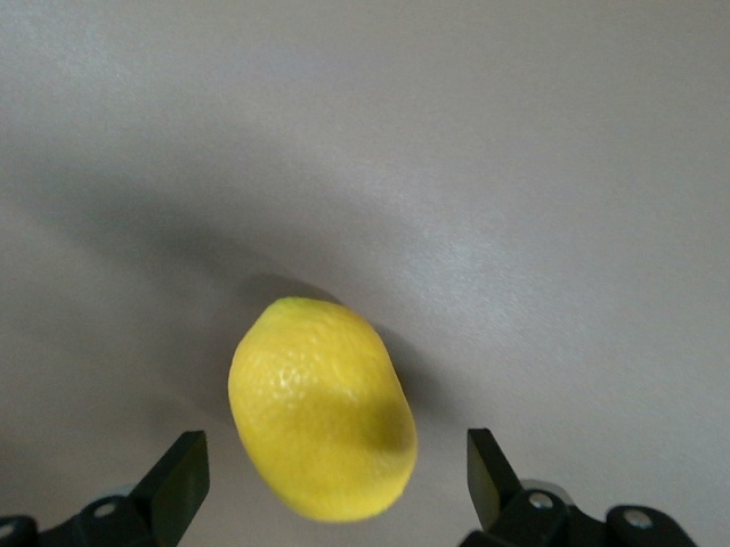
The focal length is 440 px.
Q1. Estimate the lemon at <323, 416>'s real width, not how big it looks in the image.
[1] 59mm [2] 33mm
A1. [1] 59mm

